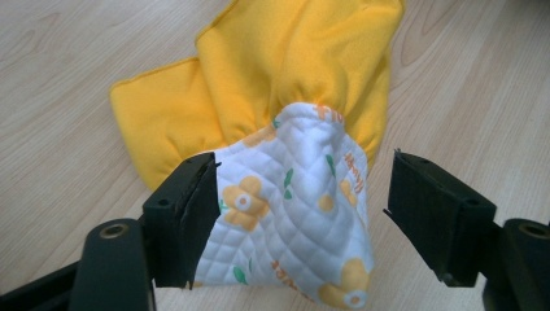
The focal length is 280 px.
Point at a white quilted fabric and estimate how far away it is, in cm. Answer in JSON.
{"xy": [289, 240], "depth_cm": 12.2}
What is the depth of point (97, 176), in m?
0.193
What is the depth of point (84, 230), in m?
0.181
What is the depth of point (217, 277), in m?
0.162
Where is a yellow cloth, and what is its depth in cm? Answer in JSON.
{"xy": [174, 108], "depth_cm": 17.7}
